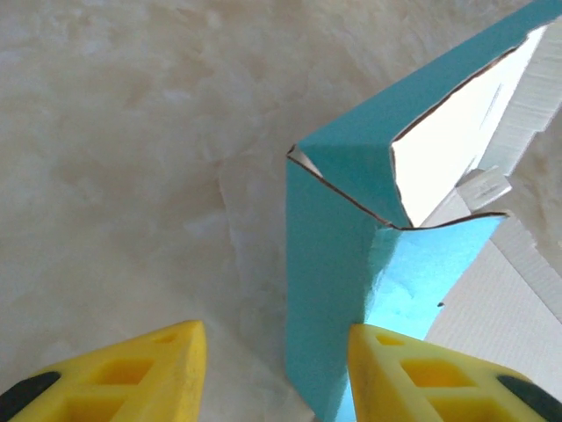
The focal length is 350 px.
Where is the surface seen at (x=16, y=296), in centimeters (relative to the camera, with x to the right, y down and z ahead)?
(-11.1, 3.5, 14.6)

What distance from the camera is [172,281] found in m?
0.172

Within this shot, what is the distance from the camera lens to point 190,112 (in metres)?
0.214

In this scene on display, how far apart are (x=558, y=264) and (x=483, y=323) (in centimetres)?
11.6

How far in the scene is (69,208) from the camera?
6.59 inches

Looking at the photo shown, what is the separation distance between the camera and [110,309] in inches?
6.21

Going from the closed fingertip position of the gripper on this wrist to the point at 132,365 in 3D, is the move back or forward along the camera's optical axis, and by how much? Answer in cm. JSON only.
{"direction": "back", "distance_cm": 2.2}

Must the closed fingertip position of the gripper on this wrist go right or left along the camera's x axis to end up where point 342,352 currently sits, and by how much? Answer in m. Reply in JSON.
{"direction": "right", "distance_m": 0.020}

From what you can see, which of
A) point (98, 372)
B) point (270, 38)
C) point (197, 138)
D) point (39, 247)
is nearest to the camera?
point (98, 372)

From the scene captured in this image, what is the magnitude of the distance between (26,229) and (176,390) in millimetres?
133

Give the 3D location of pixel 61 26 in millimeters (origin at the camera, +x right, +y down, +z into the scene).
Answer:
(-127, -111, 203)

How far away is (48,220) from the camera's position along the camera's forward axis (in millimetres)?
162

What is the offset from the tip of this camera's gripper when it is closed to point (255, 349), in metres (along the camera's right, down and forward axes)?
(-0.011, 0.034, 0.081)

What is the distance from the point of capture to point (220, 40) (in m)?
0.247

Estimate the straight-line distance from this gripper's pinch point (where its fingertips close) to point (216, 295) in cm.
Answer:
9.0

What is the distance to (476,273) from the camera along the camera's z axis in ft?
0.820

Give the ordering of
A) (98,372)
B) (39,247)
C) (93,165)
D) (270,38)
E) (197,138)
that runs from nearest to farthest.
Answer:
(98,372), (39,247), (93,165), (197,138), (270,38)

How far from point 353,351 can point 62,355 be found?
126 millimetres

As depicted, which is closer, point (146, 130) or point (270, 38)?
point (146, 130)

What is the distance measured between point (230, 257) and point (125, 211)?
0.059 metres

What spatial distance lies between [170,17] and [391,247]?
239 mm

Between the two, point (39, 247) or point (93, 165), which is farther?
point (93, 165)

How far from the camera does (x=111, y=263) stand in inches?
6.51

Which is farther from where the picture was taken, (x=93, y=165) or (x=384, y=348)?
(x=93, y=165)

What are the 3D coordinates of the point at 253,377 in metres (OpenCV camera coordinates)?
(-0.011, 0.080, 0.169)

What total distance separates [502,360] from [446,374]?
20.7 cm

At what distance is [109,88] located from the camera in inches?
7.87
